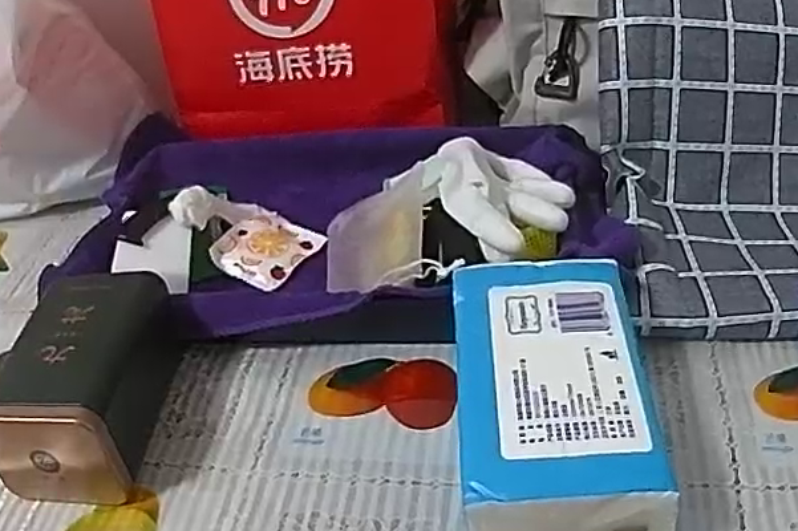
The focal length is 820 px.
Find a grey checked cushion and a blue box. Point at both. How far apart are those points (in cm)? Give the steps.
Grey checked cushion: pixel (773, 67), depth ≈ 53.0 cm
Blue box: pixel (566, 474), depth ≈ 32.9 cm
Difference across the image ≈ 29.4 cm
Depth difference = 53.0 − 32.9 = 20.1 cm
Distance = √(difference across the image² + depth difference²) = √(29.4² + 20.1²) = 35.6 cm
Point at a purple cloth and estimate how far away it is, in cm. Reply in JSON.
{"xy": [316, 174], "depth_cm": 61.8}
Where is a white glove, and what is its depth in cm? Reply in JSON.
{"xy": [485, 193], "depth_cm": 47.9}
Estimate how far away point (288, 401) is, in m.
0.45
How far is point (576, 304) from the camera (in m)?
0.41
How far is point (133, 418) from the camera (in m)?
0.40
